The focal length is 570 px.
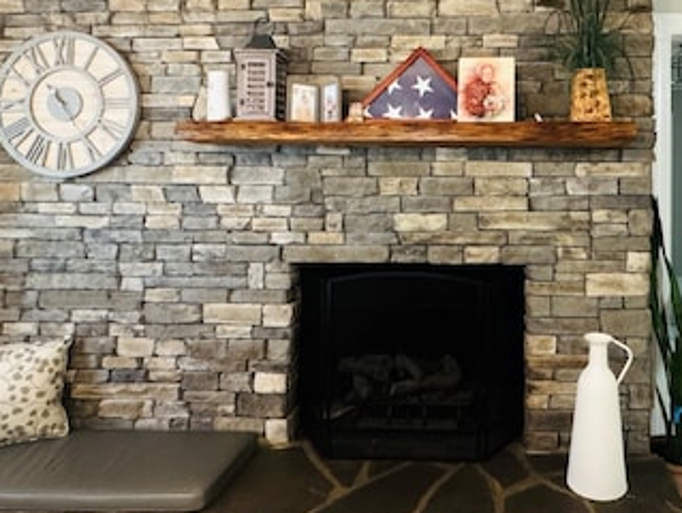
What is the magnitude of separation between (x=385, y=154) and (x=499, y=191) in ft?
1.50

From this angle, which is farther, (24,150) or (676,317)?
(24,150)

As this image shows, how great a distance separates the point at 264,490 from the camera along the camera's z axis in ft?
7.13

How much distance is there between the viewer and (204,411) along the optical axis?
8.26 ft

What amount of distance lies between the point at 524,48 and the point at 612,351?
1.21 meters

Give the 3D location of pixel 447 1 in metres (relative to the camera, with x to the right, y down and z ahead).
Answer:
(0.40, -0.98, 2.03)

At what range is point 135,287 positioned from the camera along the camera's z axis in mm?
2520

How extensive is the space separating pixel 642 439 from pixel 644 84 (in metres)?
1.35

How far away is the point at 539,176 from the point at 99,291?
1.77m

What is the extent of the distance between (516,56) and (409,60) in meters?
0.41

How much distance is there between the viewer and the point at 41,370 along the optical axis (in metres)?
2.47

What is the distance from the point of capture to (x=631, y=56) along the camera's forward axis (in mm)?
1880

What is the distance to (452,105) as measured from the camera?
2.05 meters

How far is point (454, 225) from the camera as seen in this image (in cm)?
215

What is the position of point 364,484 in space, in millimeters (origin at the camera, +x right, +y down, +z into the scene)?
(115, 766, 2161)

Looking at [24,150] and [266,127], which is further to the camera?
[24,150]

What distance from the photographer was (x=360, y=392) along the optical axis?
2404 mm

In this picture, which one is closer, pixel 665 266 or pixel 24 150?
pixel 665 266

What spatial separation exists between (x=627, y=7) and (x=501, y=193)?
85cm

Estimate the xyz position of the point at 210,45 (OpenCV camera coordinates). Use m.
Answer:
(-0.49, -0.84, 2.31)

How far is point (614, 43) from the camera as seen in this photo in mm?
1862
